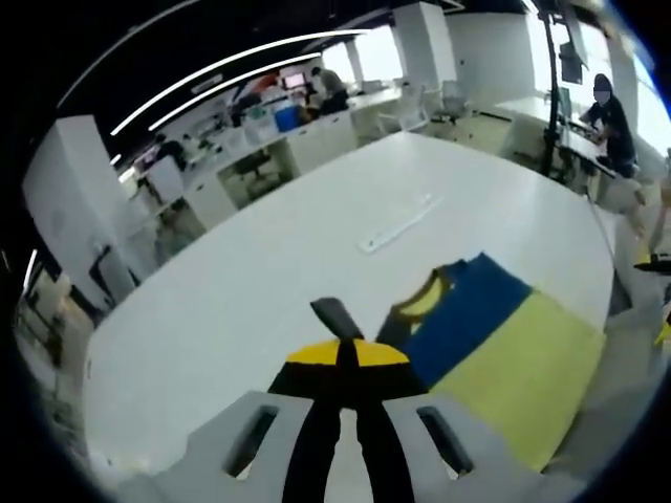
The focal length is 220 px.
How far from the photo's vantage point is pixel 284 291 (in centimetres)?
50.6

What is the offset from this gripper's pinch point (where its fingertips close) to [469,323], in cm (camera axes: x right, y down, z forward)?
(22.3, 8.7, 20.8)

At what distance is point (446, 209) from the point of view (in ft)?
1.89

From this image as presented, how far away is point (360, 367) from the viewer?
79mm

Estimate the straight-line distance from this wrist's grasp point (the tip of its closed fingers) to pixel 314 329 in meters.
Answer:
0.32

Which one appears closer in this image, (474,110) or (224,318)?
(224,318)

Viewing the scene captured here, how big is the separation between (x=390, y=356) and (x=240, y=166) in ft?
10.87

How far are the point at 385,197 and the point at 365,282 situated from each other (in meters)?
0.33

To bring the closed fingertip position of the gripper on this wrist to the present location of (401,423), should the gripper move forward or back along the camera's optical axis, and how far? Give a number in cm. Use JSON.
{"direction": "back", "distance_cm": 7.8}

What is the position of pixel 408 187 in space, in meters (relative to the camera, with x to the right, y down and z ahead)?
(0.211, -0.194, 0.699)

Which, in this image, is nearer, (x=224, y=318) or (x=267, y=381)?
(x=267, y=381)

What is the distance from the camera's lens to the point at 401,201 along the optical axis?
0.65 metres

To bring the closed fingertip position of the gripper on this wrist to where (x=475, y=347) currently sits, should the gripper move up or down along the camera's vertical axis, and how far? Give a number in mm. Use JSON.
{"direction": "down", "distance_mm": 121}

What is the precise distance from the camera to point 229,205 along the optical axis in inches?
80.86

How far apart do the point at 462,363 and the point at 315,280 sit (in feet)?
1.18

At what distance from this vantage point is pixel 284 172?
9.231ft

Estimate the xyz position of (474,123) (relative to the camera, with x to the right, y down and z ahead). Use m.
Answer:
(2.499, -2.357, 3.269)

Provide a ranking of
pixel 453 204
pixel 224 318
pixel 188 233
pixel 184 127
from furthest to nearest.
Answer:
pixel 184 127 > pixel 188 233 > pixel 453 204 > pixel 224 318

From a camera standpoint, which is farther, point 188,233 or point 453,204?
point 188,233

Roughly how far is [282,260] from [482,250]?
50.9 cm

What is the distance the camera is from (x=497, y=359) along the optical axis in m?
0.27

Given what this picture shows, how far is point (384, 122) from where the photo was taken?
208.2 cm

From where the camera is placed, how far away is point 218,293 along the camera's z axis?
0.56m

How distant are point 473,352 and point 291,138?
228.4cm

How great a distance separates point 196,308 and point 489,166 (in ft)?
3.68

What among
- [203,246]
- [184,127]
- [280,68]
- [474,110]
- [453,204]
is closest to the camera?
[453,204]

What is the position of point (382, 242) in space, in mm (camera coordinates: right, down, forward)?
(93, -8, 543)
